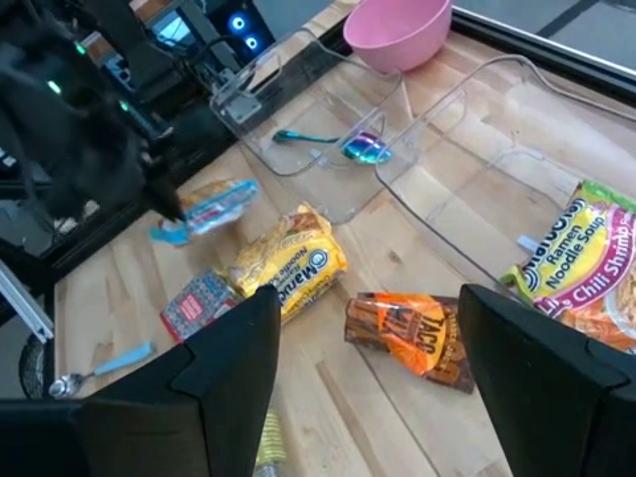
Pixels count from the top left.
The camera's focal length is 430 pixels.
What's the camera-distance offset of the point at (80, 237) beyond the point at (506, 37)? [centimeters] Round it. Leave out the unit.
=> 21
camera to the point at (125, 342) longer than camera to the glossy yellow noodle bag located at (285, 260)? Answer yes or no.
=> Yes.
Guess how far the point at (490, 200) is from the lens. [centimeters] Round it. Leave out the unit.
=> 42
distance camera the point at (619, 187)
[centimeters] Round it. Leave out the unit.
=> 37
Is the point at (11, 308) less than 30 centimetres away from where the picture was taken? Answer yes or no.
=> No.
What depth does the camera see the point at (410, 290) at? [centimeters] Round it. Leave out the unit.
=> 41
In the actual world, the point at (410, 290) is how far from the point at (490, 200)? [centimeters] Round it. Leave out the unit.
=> 12
